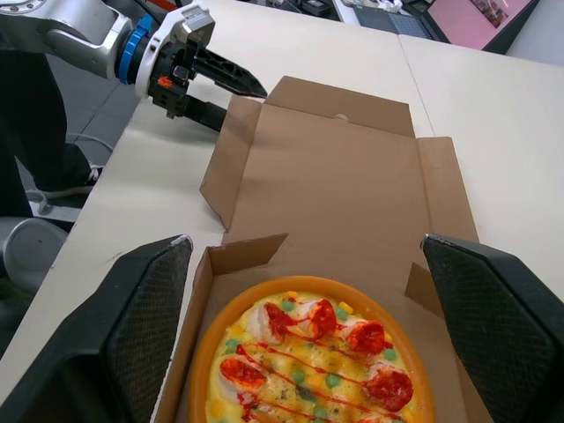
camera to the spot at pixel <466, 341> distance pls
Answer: 7.9 centimetres.
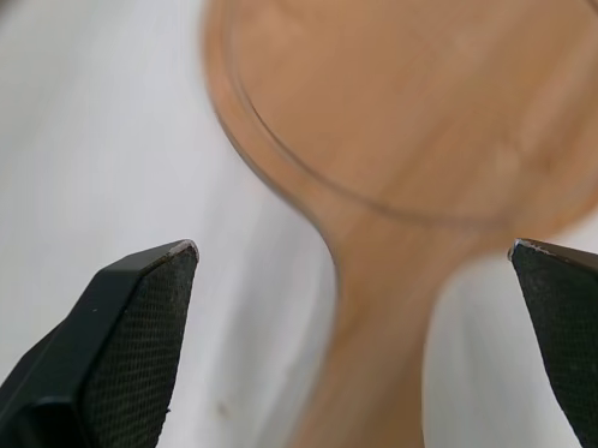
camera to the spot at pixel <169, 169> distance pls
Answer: 17.3 centimetres.
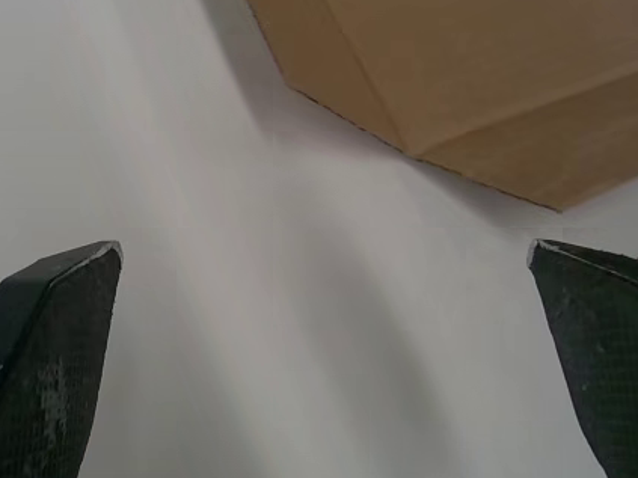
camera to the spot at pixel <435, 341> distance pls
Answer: 16.1 centimetres.
